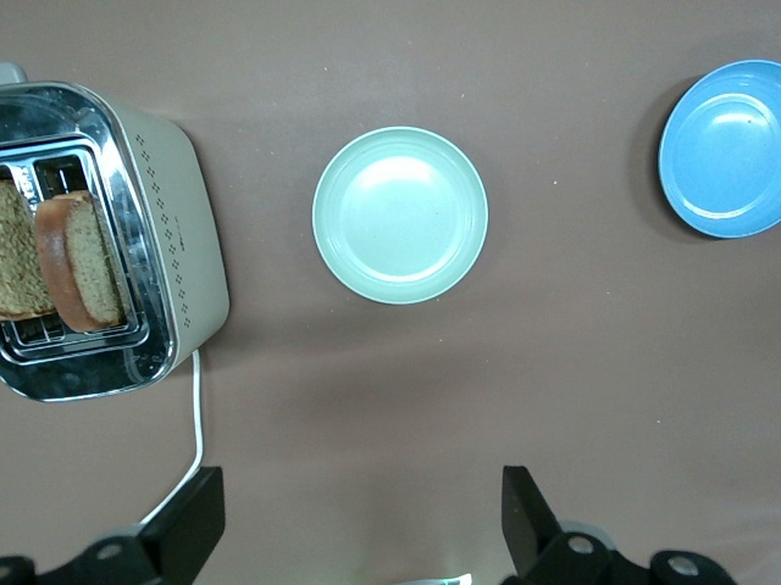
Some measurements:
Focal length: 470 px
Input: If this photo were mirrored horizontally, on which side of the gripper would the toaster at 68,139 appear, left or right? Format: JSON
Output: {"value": "right"}
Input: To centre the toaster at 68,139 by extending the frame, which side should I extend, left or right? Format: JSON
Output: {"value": "left"}
